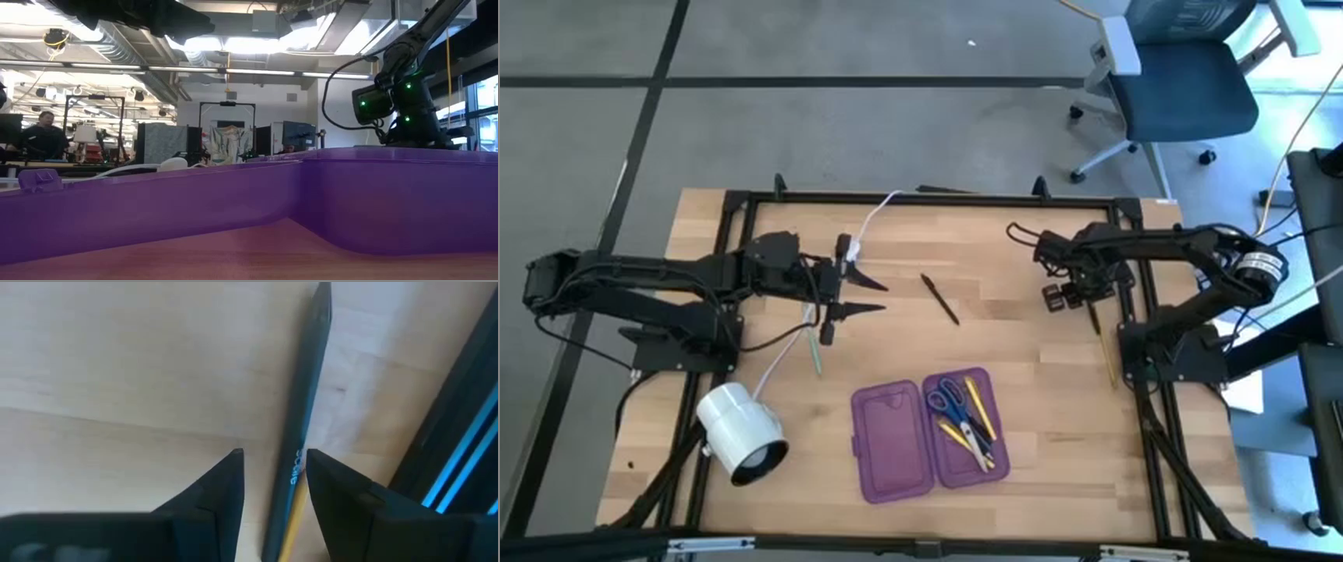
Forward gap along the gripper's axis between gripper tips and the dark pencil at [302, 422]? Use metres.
0.008m
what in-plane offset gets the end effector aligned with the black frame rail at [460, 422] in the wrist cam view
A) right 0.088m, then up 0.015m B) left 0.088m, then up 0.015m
A
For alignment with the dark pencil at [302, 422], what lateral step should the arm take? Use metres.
right 0.013m
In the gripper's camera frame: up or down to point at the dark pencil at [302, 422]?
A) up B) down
A
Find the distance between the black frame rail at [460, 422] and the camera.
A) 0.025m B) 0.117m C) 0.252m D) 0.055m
B
